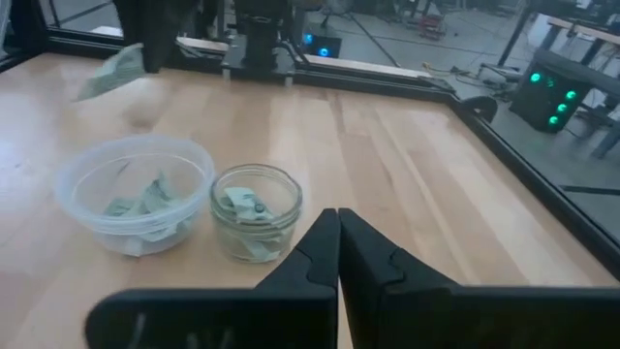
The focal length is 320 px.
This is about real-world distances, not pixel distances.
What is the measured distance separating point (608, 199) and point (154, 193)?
281.5 centimetres

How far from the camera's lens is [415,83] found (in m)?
0.626

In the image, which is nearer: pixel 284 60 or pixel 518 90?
pixel 284 60

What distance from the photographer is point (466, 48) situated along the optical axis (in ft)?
13.035

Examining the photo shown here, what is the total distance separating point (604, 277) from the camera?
0.298m

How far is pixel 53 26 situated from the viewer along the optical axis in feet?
1.664

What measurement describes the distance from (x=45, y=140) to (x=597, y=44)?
4.143m

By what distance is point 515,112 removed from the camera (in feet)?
10.436

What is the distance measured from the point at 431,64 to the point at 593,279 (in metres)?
3.606

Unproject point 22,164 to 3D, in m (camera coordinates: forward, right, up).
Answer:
(0.293, -0.269, 0.009)

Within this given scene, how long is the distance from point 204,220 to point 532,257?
314 mm

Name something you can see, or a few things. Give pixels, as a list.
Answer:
- small glass jar (256,210)

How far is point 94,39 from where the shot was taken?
53.3cm

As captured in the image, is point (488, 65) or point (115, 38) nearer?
point (115, 38)

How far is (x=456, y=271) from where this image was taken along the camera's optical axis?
0.275m

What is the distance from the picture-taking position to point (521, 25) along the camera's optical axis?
3498 mm

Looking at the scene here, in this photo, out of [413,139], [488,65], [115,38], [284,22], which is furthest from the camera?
[488,65]

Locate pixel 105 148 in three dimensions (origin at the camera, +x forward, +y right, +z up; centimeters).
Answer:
(24.2, -15.7, 2.0)
